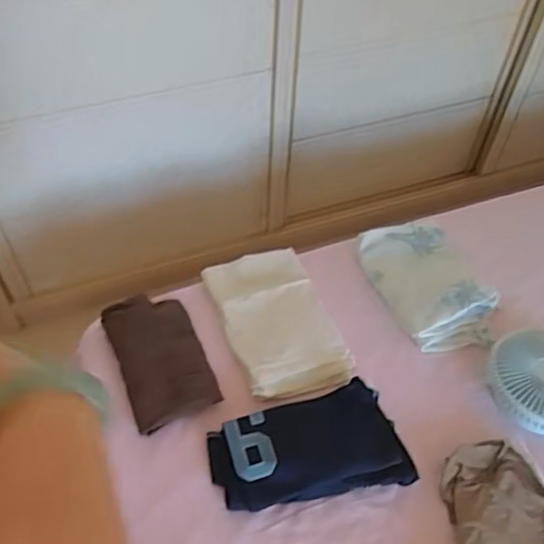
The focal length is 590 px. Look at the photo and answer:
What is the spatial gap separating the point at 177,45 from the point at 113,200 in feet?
1.271

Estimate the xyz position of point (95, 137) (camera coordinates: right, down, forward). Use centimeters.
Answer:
(-38.8, -29.6, 128.1)

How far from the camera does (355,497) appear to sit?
88.7cm

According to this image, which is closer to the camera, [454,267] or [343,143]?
[454,267]

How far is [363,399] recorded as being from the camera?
0.934 meters

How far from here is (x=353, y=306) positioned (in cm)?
112.2

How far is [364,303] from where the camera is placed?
3.697ft

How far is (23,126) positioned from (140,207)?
349mm

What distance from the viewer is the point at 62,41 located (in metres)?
1.133

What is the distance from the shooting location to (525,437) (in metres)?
0.935

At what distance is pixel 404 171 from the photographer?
1.828 m

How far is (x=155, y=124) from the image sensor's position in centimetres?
133.0

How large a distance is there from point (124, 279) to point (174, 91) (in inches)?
20.73

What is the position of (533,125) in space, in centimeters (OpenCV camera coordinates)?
(81.9, -46.0, 188.0)

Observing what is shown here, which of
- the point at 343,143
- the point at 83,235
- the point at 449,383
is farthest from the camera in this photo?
the point at 343,143

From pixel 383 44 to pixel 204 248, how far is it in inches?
27.97

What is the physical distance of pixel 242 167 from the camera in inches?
61.25

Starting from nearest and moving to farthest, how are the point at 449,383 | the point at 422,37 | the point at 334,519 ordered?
the point at 334,519 < the point at 449,383 < the point at 422,37

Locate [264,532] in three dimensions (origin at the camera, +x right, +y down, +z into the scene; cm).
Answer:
(-1.2, 37.7, 85.1)

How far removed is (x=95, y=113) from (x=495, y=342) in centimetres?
92.7

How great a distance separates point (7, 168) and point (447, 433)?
998 mm

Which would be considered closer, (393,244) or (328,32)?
(393,244)
